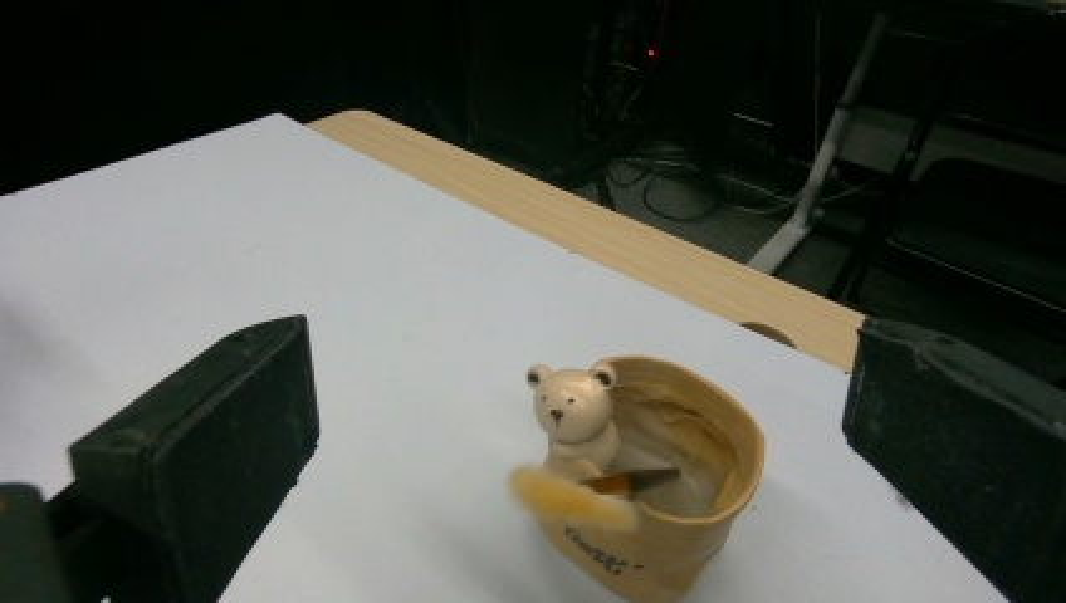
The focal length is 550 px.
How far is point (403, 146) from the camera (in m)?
0.59
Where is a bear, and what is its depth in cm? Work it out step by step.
Pixel: (571, 390)
Edge pixels: (571, 370), (577, 458)
Apparent span = sqrt((577 - 571)**2 + (458 - 370)**2) = 88 px
Real span ~ 3.1 cm
Distance = focal length * real span / apparent span = 550 * 3.1 / 88 = 19.4 cm
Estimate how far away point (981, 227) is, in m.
0.88
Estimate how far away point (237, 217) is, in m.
0.44
